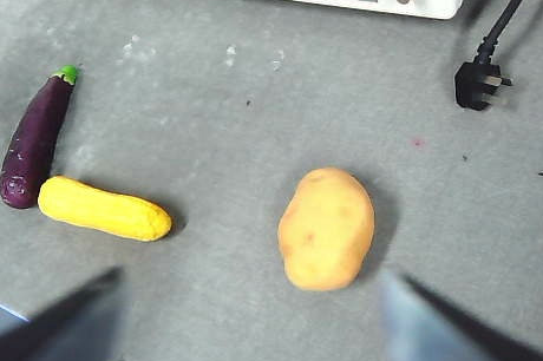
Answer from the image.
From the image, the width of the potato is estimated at 6 cm.
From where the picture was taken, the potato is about 36 cm away.
